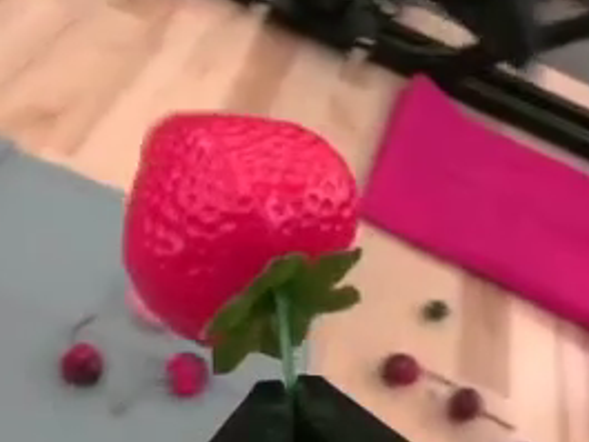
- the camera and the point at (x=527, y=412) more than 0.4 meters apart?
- Yep.
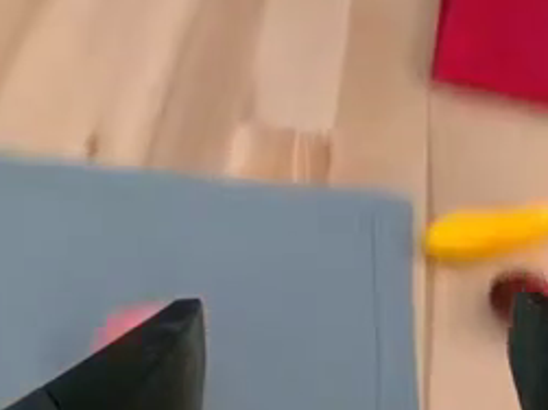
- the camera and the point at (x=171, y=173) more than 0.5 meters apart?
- Nope.
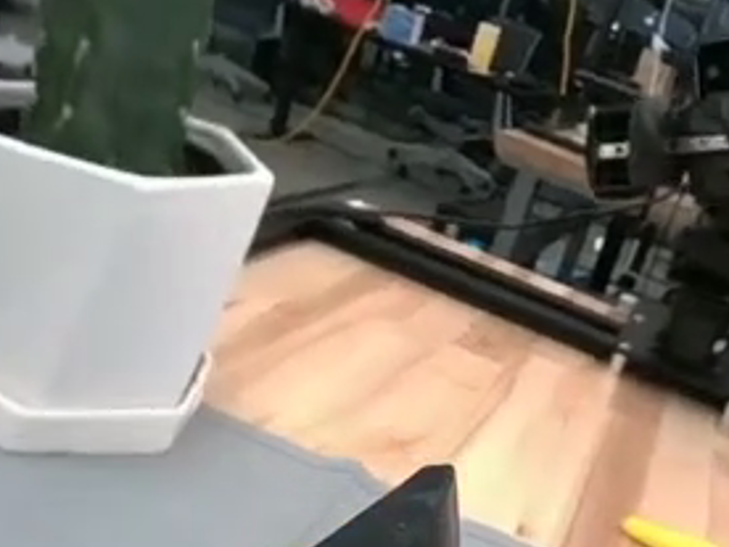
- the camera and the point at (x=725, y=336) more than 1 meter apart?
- Nope.
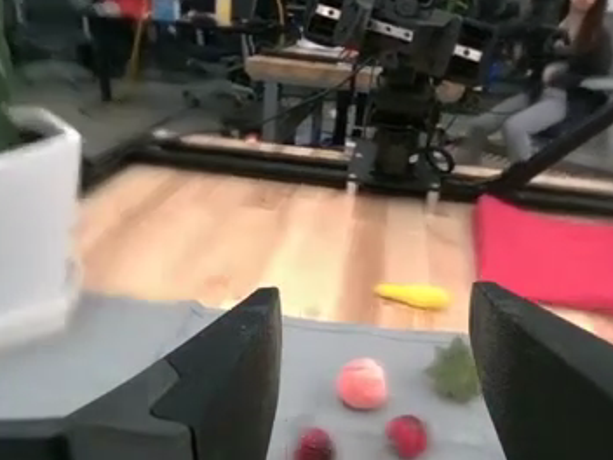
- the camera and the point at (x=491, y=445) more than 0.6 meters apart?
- Nope.
